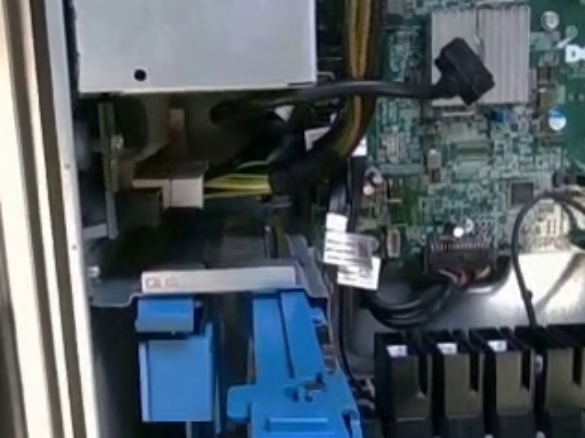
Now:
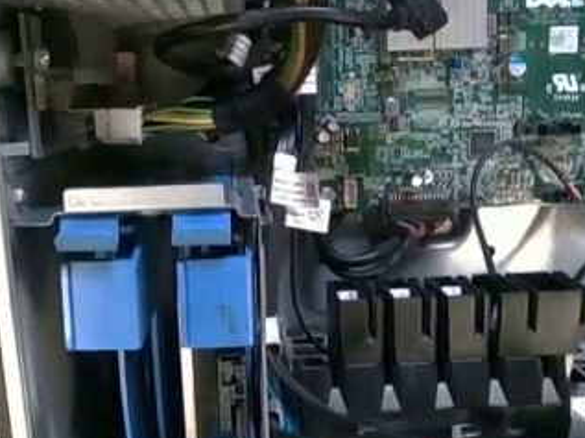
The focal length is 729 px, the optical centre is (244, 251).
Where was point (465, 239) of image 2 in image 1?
[504, 284]
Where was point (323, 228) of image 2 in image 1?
[373, 284]
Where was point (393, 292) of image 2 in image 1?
[442, 348]
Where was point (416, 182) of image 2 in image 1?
[457, 232]
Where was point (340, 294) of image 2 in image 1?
[390, 349]
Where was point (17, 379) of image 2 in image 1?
out of view
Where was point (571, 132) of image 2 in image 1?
out of view
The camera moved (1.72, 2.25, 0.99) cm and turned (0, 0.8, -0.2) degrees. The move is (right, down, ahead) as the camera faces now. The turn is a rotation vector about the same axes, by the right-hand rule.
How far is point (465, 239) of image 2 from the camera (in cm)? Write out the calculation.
In image 1: (504, 284)
Lens distortion: small
Corrected for the turn = (504, 284) rotated by (0, -0.8, 0.2) degrees = (492, 285)
Parallax in y = 285 − 239 = 46 px
Pixels from centre = 285 − 251 = 34 px
Depth = (focal length × move down − pixels from centre × move ahead) ÷ parallax = (729 × 2.25 − 34 × 0.99) ÷ 46 = (1640.25 − 33.66) ÷ 46 = 1606.59 ÷ 46 = 34.9 cm
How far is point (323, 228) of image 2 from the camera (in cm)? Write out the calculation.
In image 1: (373, 284)
Lens distortion: small
Corrected for the turn = (373, 284) rotated by (0, -0.8, 0.2) degrees = (362, 284)
Parallax in y = 284 − 228 = 56 px
Pixels from centre = 284 − 251 = 33 px
Depth = (focal length × move down − pixels from centre × move ahead) ÷ parallax = (729 × 2.25 − 33 × 0.99) ÷ 56 = (1640.25 − 32.67) ÷ 56 = 1607.58 ÷ 56 = 28.7 cm
